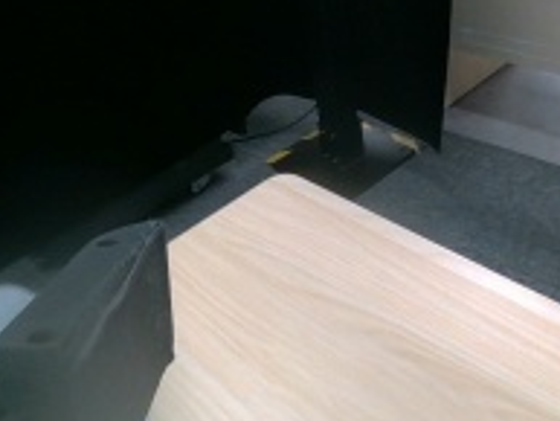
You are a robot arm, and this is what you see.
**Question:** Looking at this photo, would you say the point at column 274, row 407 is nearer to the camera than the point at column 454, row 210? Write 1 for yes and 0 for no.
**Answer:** 1

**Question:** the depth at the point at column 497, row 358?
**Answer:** 0.44 meters

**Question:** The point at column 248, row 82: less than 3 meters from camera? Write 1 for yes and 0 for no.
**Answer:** 1

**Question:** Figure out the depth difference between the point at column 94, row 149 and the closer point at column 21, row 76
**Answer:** 0.19 meters

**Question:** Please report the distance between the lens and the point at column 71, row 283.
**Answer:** 0.08 meters

